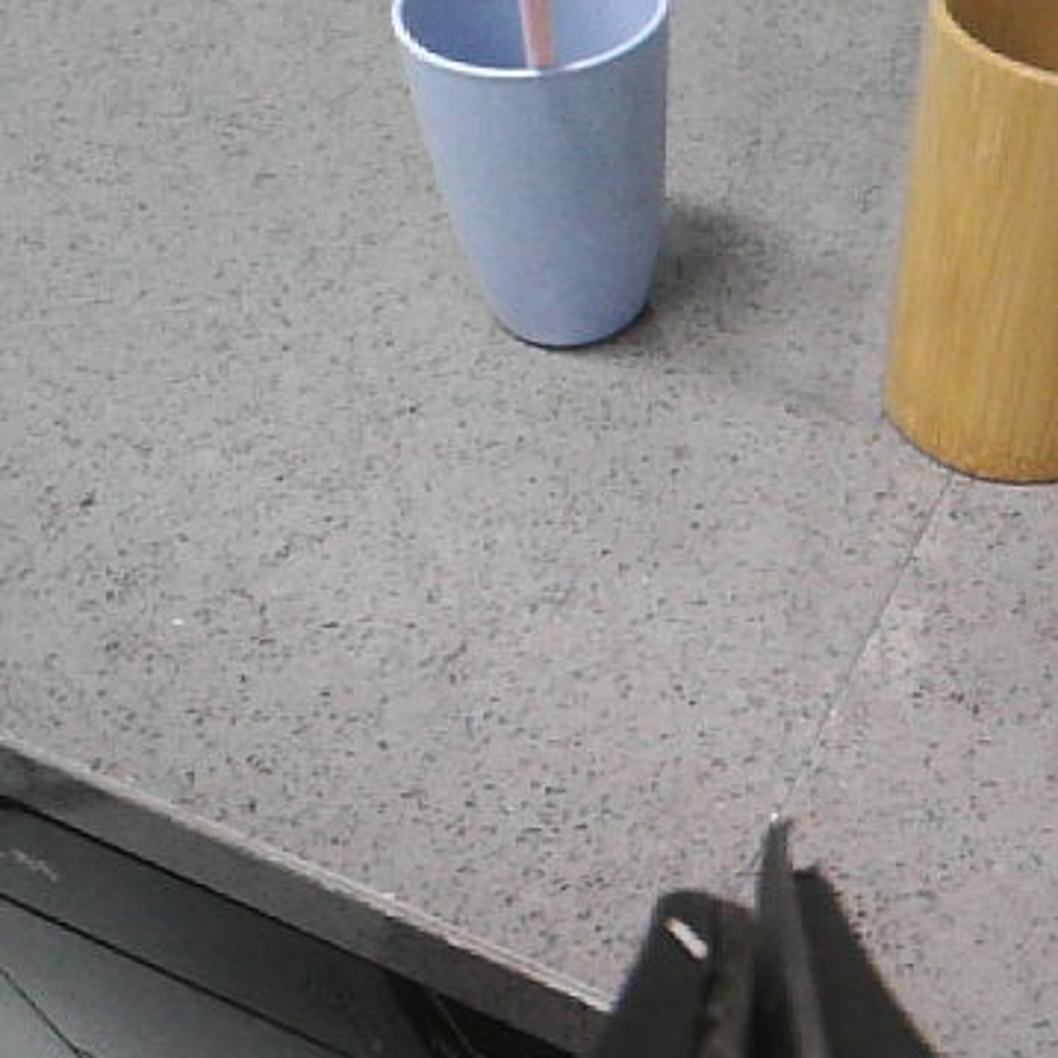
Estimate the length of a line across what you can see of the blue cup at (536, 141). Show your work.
True size ≈ 6.9 cm
Endpoints: (425, 141), (664, 141)
Size in the image = 664 − 425 = 239 px
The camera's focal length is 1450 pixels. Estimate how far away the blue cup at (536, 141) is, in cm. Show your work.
Depth = focal length × true size ÷ size in the image = 1450 × 6.9 ÷ 239 = 41.9 cm
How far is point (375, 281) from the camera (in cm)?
50.4
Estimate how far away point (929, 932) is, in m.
0.344
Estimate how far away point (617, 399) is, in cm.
46.4
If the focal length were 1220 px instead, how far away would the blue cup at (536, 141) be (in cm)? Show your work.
Depth = focal length × true size ÷ size in the image = 1220 × 6.9 ÷ 239 = 35.2 cm
